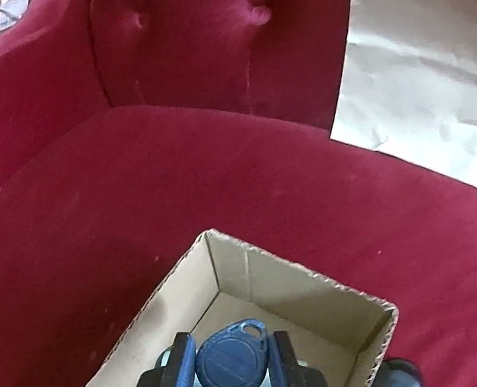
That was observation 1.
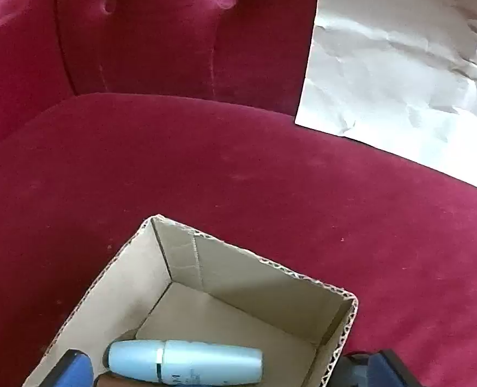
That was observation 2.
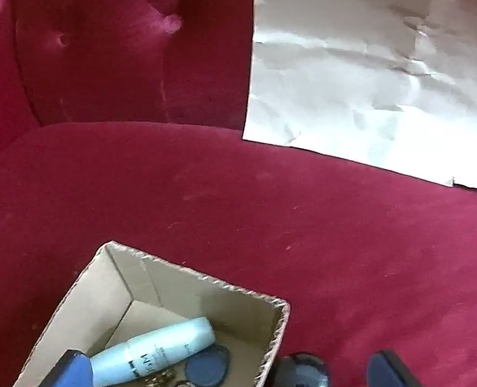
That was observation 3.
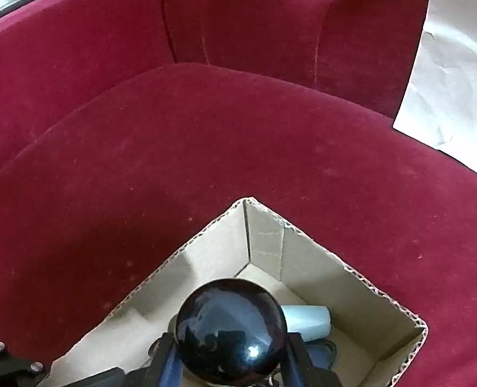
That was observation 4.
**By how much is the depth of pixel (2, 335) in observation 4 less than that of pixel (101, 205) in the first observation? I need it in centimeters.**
11.8

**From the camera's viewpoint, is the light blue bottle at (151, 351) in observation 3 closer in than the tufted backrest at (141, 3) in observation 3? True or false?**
True.

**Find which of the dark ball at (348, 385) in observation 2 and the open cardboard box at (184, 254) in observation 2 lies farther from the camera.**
open cardboard box

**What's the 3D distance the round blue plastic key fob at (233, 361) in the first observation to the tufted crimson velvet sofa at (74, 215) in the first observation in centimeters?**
27.7

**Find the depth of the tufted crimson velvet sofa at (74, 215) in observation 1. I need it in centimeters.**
32.4

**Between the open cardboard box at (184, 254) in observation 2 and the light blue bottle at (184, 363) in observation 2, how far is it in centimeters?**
6.3

